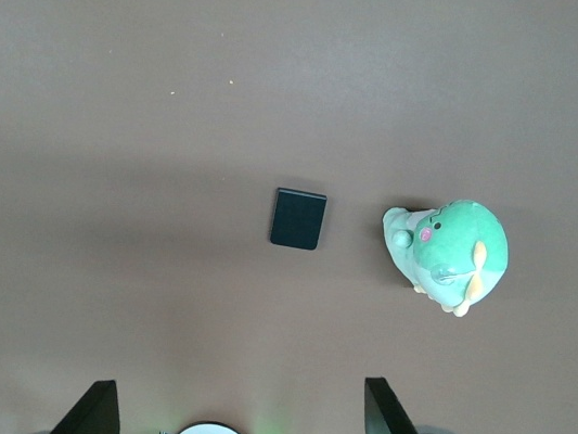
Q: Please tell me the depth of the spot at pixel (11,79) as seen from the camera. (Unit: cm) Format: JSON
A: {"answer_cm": 57.3}
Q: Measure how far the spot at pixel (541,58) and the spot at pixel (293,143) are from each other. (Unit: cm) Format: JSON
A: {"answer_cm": 34.9}
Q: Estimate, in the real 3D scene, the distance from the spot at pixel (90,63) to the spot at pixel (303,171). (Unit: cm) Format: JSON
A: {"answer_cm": 33.0}
